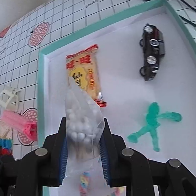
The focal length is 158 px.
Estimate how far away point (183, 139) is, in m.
0.14
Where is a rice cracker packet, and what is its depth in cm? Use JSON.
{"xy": [86, 73], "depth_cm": 20.8}
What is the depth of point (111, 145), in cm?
8.5
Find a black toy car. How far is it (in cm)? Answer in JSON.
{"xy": [152, 51], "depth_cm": 16.7}
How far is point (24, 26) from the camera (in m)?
0.41
